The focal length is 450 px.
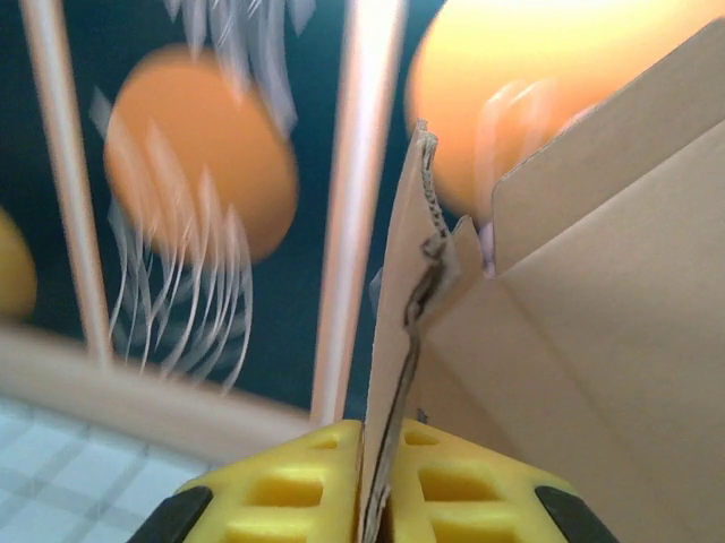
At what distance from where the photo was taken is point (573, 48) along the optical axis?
36.2 cm

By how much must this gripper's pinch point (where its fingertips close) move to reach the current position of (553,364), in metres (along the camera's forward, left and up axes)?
(0.102, -0.082, -0.004)

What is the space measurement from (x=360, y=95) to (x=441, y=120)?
3.08 inches

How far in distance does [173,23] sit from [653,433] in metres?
0.498

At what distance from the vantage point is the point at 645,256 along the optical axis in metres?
0.172

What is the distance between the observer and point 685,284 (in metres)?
0.170

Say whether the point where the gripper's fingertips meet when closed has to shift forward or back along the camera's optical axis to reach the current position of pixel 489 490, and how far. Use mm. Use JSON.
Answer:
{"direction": "back", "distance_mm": 26}

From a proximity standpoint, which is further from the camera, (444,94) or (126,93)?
(126,93)

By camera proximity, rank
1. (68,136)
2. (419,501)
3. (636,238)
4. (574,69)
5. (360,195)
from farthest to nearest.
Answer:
(68,136) → (360,195) → (574,69) → (636,238) → (419,501)

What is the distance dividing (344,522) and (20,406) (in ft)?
2.765

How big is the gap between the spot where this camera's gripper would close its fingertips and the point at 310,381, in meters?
0.496

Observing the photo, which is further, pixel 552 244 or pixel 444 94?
pixel 444 94

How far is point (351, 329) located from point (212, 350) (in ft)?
0.662

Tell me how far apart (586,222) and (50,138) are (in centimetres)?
58.2

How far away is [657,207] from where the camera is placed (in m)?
0.167

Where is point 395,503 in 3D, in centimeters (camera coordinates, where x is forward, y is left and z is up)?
(6.0, -0.5, -3.1)

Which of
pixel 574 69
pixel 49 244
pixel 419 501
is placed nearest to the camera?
pixel 419 501

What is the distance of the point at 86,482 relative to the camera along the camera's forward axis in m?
0.593

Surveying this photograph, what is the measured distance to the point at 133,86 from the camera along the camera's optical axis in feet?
1.524

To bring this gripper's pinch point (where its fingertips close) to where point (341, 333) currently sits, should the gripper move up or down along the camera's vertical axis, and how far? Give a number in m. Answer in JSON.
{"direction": "down", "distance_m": 0.033}

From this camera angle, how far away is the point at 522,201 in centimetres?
18.0

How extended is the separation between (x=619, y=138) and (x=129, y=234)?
1.775ft

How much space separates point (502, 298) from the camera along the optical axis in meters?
0.197

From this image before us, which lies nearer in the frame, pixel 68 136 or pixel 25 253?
pixel 68 136

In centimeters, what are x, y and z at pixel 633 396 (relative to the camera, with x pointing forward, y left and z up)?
(18.7, -11.5, -5.1)

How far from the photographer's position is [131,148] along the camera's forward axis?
49.6 cm

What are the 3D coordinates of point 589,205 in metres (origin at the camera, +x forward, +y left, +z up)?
(0.175, -0.089, 0.028)
